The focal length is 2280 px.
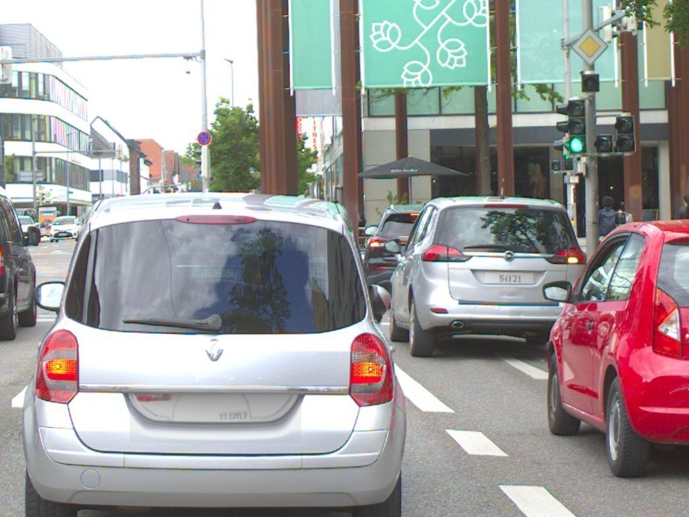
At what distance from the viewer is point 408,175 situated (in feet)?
255

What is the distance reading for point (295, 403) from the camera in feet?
30.5

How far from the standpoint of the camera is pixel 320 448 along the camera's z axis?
9.30 m

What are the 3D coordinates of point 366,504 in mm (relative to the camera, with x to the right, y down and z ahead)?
(92, 1000, 9339)

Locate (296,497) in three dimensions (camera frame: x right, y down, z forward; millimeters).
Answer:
(-198, 969, 9318)

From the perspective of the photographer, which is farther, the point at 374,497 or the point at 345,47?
the point at 345,47

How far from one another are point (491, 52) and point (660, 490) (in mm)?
52438

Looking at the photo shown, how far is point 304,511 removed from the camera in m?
9.35

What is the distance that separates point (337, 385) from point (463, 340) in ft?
46.9

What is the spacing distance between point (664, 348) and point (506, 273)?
10326 mm

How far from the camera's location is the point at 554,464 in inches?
551

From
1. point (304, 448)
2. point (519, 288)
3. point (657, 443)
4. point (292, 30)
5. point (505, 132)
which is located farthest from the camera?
point (505, 132)

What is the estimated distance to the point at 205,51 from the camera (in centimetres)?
6431

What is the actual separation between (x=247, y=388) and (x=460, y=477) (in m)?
3.76

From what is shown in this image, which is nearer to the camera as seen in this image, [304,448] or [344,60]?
[304,448]

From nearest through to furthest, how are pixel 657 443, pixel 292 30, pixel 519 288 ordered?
pixel 657 443
pixel 519 288
pixel 292 30

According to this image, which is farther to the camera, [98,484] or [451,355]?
[451,355]

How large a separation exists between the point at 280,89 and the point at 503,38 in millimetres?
15168

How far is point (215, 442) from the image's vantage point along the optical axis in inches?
366

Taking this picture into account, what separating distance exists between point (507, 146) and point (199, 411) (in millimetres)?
61678

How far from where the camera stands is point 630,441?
12985mm

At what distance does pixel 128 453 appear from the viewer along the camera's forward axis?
9264 millimetres

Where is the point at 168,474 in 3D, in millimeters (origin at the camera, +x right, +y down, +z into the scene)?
(-712, 868, 9219)
